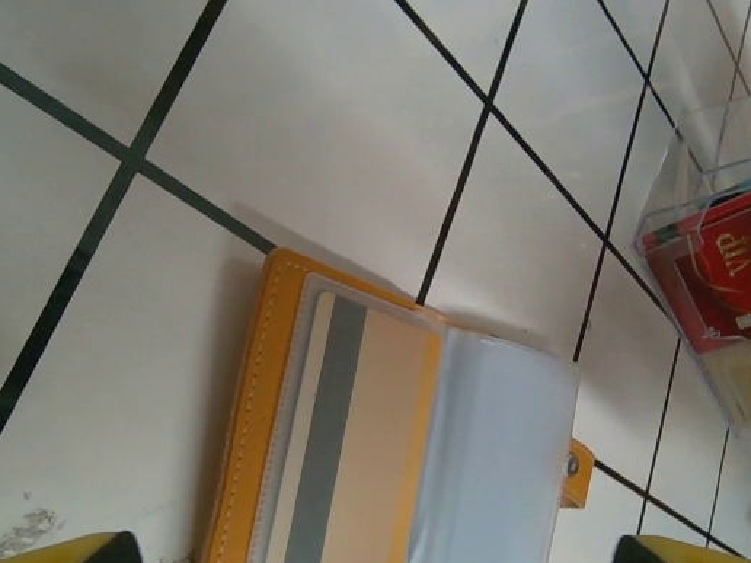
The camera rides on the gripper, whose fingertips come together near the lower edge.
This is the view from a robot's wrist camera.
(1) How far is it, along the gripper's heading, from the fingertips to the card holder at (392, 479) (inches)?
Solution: 2.8
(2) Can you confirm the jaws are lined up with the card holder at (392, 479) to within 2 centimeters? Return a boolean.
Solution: false
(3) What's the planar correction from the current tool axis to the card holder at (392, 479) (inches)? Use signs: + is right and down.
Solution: [0.2, 1.6]
